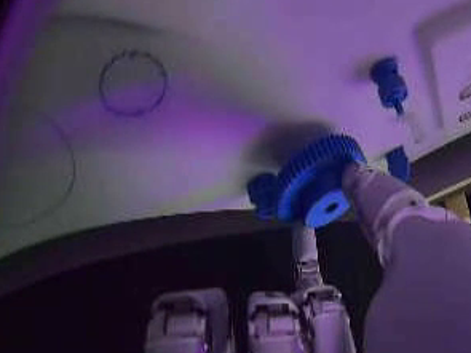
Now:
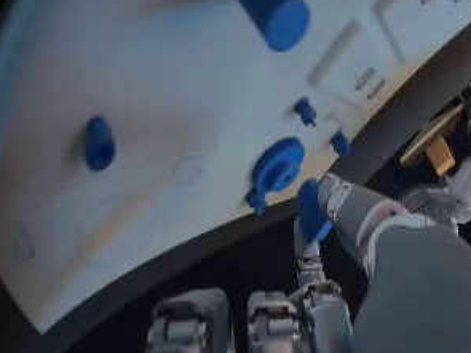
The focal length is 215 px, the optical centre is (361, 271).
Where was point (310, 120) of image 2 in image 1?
[395, 101]
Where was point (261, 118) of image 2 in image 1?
[314, 47]
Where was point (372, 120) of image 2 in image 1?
[435, 151]
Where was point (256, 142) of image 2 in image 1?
[289, 95]
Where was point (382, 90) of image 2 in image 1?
out of view
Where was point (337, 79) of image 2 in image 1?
[454, 60]
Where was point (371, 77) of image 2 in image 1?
out of view
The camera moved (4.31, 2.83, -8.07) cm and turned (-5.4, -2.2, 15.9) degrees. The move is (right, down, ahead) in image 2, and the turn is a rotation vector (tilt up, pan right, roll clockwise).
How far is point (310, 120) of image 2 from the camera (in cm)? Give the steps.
In image 1: (395, 101)
Lens distortion: too large to triangulate
Depth by eye ~ 16.1 cm
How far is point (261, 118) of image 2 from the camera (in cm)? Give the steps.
In image 1: (314, 47)
Lens distortion: too large to triangulate
Depth by eye ~ 13.7 cm
